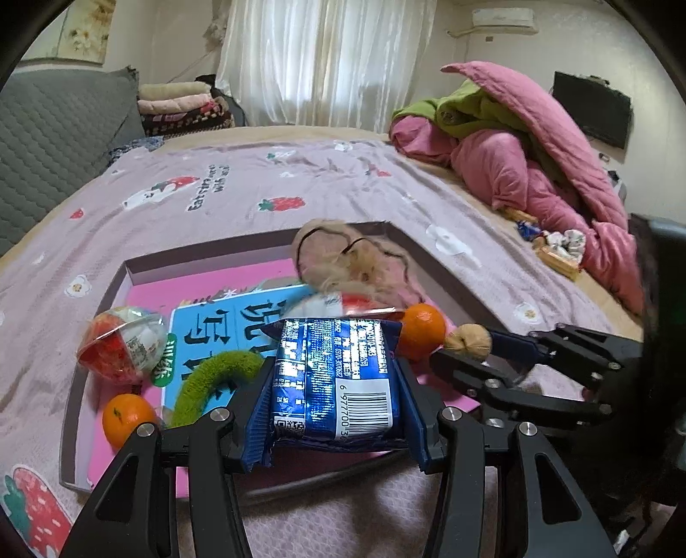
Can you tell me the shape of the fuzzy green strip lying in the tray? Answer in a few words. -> A curved arc
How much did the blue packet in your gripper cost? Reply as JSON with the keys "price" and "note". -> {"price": null, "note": "I can't tell the price from the photo."}
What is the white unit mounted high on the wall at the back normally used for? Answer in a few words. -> Cooling or heating the room
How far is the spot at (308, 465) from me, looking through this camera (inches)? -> 4.6
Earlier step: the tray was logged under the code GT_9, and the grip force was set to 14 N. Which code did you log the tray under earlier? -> I logged the tray under the code GT_9.
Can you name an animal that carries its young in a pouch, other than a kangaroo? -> A wombat carries its young in a pouch.
